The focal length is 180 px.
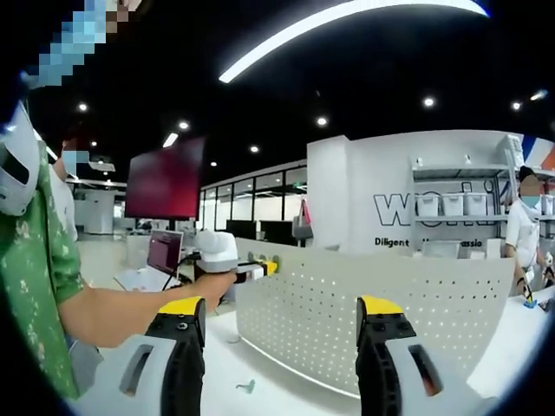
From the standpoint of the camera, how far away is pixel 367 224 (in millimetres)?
2522

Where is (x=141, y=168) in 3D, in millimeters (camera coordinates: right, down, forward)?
(-765, -254, 775)

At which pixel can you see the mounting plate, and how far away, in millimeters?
(347,312), 306 millimeters

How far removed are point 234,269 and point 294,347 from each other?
279 mm

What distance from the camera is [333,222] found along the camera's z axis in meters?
2.632

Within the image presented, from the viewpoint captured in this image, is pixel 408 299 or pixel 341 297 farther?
pixel 341 297

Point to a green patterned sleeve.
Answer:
[64, 269]

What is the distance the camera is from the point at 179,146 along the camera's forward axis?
0.700 meters

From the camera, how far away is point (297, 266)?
39.7 cm

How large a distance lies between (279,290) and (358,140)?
9.615 feet

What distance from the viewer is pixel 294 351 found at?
0.383 metres

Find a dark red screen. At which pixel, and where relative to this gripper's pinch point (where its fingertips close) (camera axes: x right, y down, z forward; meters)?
[164,182], offset (-0.543, -0.203, 0.582)

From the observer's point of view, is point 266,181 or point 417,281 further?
point 266,181

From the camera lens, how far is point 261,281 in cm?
47.5

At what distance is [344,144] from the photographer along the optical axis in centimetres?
256.8

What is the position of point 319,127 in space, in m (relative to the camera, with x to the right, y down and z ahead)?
(0.756, -1.687, 3.223)

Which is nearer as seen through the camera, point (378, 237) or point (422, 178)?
point (422, 178)

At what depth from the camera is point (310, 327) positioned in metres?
0.360

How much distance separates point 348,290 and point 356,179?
2.680 meters

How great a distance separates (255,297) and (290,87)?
2.749m
